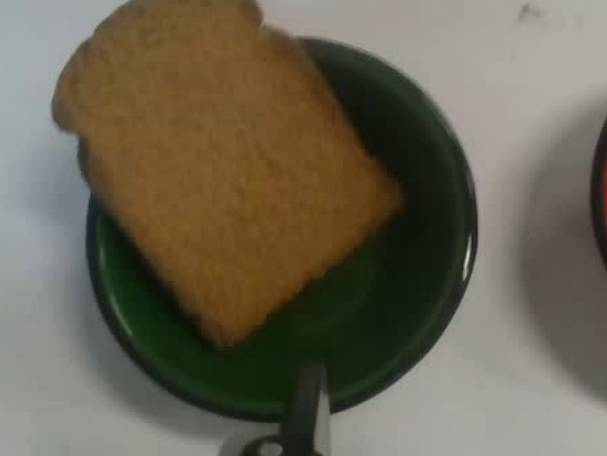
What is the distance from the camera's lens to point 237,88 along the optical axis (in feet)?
1.06

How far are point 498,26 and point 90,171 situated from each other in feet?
0.67

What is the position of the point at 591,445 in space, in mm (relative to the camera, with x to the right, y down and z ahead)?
(123, 93, 348)

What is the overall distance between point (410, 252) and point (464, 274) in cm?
3.5

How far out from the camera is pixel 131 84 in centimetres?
31.5

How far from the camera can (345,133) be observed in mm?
338

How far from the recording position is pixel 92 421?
377 millimetres

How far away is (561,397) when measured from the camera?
1.162ft

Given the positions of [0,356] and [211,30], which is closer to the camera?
[211,30]

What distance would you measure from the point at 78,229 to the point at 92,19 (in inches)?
4.16

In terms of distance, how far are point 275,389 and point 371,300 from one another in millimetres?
63

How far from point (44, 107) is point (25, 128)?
13mm

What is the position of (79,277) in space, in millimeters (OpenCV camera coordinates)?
(-103, 23, 392)

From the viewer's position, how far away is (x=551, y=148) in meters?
0.38

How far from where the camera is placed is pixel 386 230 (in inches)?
14.38

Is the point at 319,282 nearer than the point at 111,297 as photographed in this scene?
No

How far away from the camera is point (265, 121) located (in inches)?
12.87

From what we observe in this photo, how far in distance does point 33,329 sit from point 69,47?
13.8 centimetres

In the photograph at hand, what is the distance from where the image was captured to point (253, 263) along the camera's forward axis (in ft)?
1.08

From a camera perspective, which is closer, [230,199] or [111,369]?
[230,199]

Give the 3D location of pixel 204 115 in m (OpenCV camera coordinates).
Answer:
(-0.038, -0.043, 0.321)
